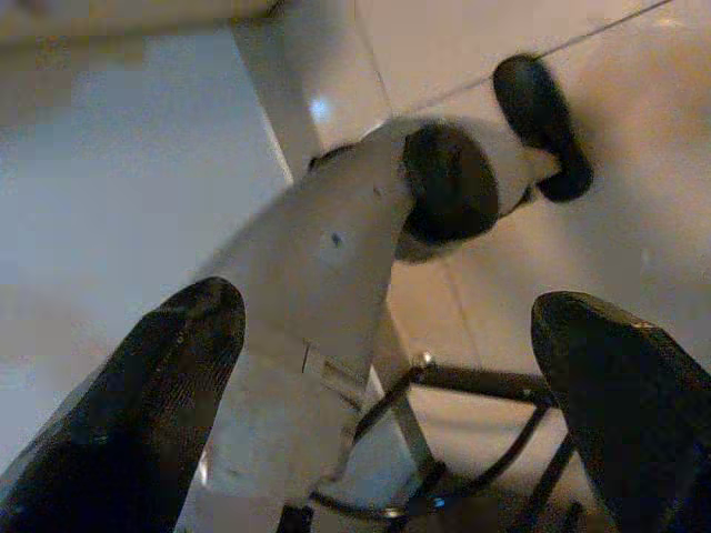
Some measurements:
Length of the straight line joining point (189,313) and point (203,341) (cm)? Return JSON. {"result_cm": 0.6}
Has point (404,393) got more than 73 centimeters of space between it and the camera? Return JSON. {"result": true}
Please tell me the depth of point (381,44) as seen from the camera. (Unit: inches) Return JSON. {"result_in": 25.8}
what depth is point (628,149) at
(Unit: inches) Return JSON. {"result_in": 20.5}
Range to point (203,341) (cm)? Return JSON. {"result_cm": 8.0}
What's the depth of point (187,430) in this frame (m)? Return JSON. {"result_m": 0.074}
